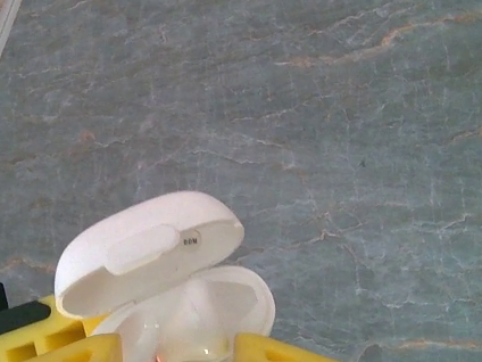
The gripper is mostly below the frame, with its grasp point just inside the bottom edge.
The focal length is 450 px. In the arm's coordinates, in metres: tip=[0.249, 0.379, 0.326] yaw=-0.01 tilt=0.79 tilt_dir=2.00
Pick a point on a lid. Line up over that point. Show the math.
Lid: at (142, 252)
Going straight down, the gripper lands at: (188, 350)
Gap right in the picture ≈ -0.004 m
Gap up in the picture ≈ 0.020 m
Picture right, in the arm's axes = (cos(yaw), sin(yaw)) = (cos(-0.01), sin(-0.01)) = (1.000, -0.010)
Picture up, in the arm's axes = (-sin(yaw), cos(yaw)) = (0.010, 1.000)
Move = gap right × picture right + gap up × picture up = -0.004 × (1.000, -0.010) + 0.020 × (0.010, 1.000) = (-0.004, 0.020) m
Target = tip + move = (0.249, 0.379) + (-0.004, 0.020) = (0.245, 0.399) m
Distance to move = √((-0.004)² + 0.020²) = 0.02040 m
Lined up before moving (within 0.02 m)? 0.02040 ≥ 0.02, so no
